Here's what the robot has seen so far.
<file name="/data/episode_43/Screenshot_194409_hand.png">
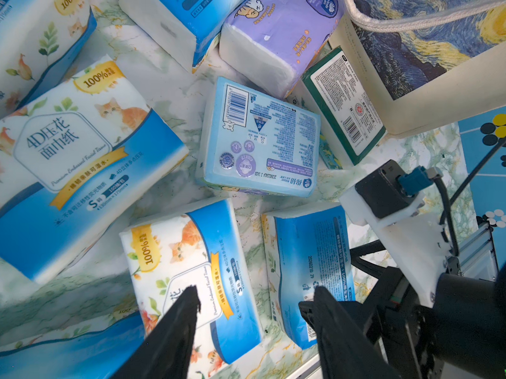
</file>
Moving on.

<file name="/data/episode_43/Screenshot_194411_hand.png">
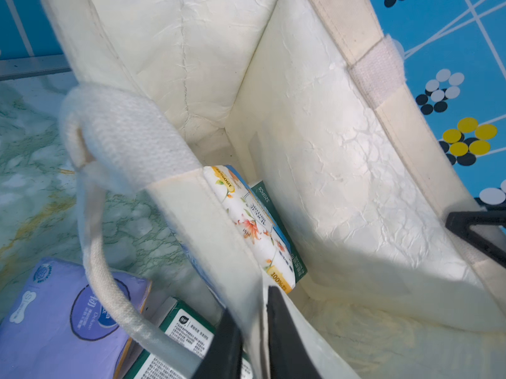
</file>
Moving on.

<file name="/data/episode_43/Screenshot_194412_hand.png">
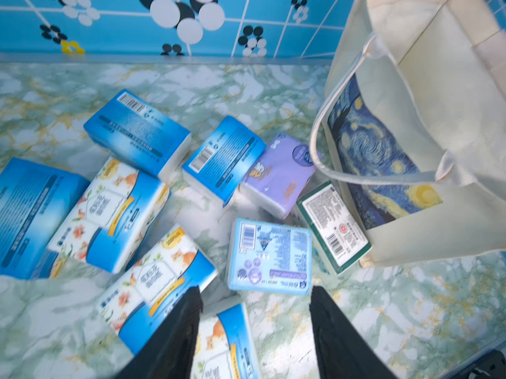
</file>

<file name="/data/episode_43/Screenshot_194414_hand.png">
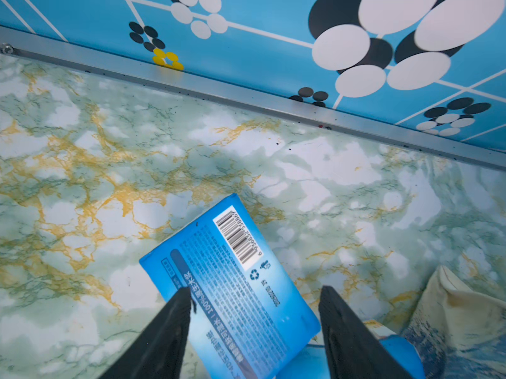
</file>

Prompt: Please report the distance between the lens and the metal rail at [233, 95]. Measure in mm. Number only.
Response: 258

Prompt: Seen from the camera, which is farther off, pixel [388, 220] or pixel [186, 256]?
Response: pixel [388, 220]

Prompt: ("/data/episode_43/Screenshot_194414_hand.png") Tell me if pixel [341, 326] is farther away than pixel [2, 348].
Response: No.

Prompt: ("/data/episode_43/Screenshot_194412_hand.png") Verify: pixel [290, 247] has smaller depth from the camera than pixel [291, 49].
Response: Yes.

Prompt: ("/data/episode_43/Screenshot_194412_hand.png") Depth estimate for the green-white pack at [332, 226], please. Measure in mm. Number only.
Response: 395

